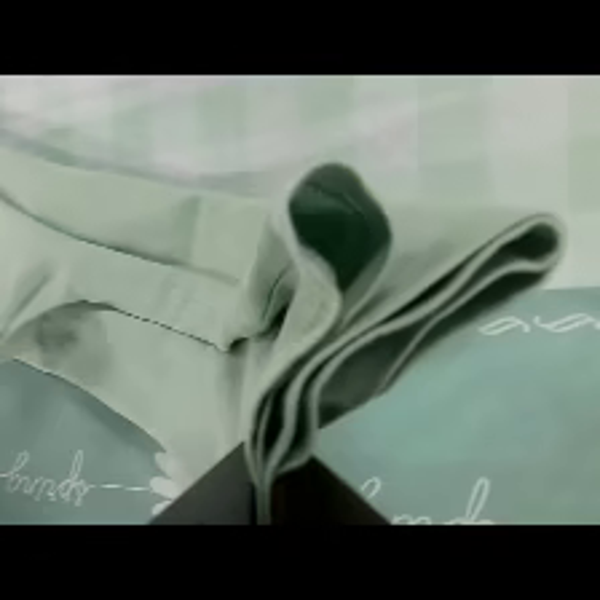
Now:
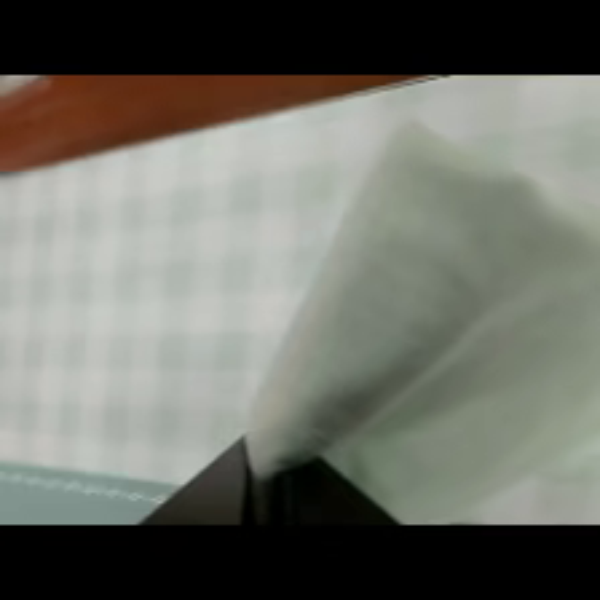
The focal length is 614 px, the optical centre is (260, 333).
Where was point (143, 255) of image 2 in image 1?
out of view
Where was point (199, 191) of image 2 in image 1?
out of view
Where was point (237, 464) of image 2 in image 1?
on the gripper
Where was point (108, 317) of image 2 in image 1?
out of view
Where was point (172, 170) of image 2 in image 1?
out of view
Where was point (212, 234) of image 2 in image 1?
out of view
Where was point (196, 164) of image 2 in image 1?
out of view
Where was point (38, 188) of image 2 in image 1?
out of view
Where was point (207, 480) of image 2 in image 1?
on the gripper
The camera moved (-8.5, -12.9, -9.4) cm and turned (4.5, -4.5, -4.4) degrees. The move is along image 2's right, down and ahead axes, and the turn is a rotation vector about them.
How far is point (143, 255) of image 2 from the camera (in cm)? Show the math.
Match in image 1: out of view, so can't triangulate
Estimated depth ≈ 69.9 cm
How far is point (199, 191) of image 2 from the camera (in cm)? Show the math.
Match in image 1: out of view, so can't triangulate
Estimated depth ≈ 66.1 cm
